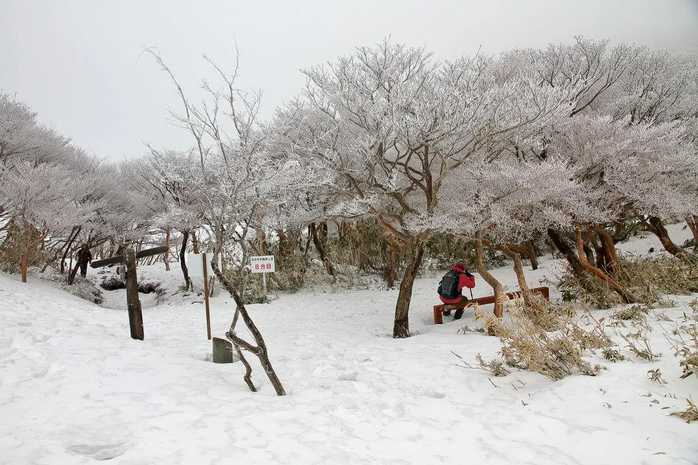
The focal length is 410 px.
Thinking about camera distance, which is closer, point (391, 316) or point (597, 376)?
point (597, 376)

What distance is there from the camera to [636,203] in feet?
21.8

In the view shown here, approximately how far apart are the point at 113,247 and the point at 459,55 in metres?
19.7

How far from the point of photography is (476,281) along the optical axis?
462 inches

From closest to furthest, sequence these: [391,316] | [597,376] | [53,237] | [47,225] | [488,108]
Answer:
[597,376], [488,108], [391,316], [47,225], [53,237]

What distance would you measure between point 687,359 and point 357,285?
10396mm

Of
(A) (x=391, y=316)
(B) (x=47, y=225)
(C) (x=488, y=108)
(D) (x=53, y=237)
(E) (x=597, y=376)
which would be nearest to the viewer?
(E) (x=597, y=376)

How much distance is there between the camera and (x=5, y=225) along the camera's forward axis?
13.7 meters

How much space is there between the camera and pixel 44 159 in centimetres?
1481

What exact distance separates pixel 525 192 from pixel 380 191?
290 centimetres

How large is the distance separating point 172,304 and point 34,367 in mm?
9874

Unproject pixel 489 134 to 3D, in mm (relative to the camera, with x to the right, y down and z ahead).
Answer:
(2268, -1580, 6625)

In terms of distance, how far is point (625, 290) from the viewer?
6.32 m

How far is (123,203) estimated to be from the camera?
17.8 meters

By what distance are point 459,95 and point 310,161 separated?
3412 millimetres

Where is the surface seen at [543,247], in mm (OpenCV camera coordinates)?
(6977, 546, 14750)

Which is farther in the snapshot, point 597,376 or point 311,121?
point 311,121

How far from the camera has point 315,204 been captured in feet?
37.3

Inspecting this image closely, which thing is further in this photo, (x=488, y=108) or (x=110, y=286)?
(x=110, y=286)

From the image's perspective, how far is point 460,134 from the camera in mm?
6898

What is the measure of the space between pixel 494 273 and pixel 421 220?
293 inches

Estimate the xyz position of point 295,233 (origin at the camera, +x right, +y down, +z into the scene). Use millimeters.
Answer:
(-1875, 34, 14438)

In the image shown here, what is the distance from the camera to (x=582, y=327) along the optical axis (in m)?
5.16
